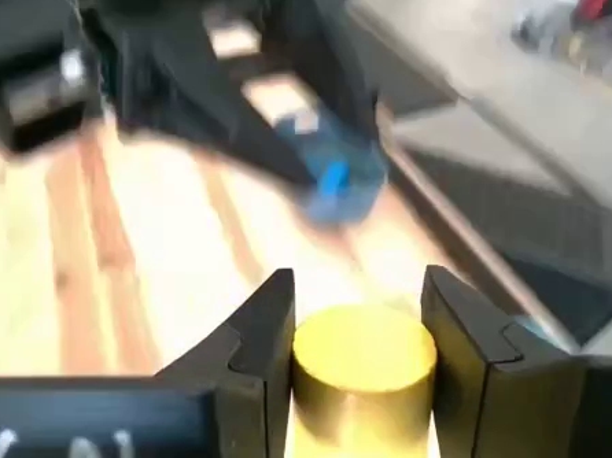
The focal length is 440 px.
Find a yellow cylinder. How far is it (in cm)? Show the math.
Pixel: (364, 347)
Endpoints: (293, 380), (432, 382)
Span in pixels = sqrt((432 - 293)**2 + (382 - 380)**2) = 139 px
Physical span ~ 2.5 cm
Distance from the camera = focal length * physical span / span in pixels = 440 * 2.5 / 139 = 7.9 cm
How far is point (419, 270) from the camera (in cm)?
50.2
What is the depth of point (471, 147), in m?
2.156
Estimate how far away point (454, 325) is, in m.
0.076
